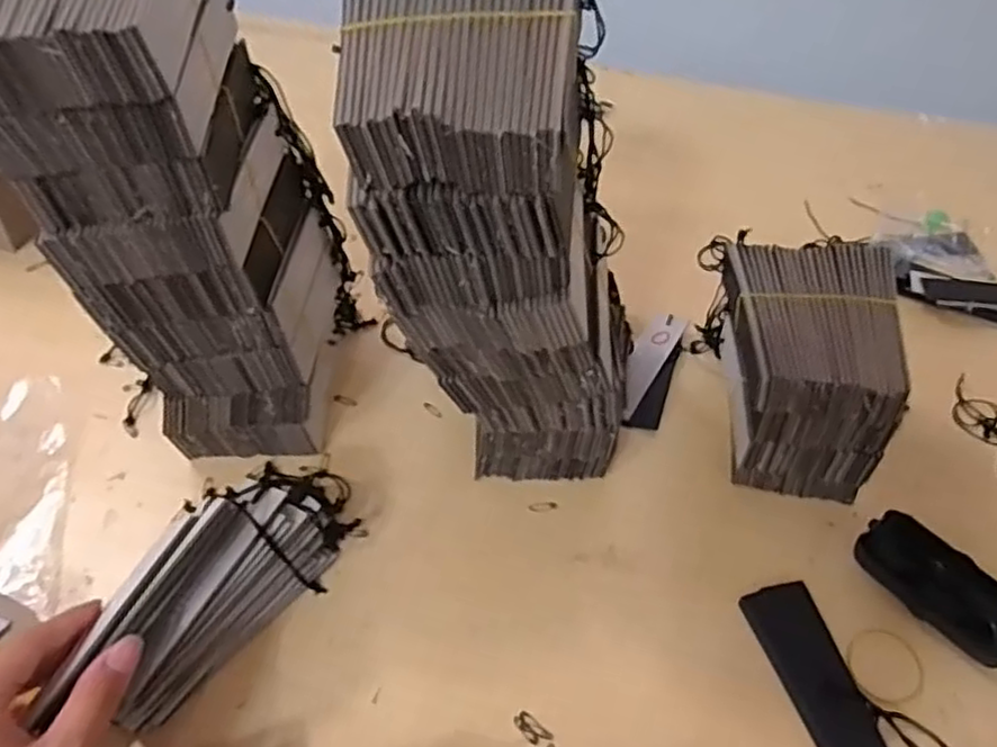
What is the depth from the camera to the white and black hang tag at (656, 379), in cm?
61.9
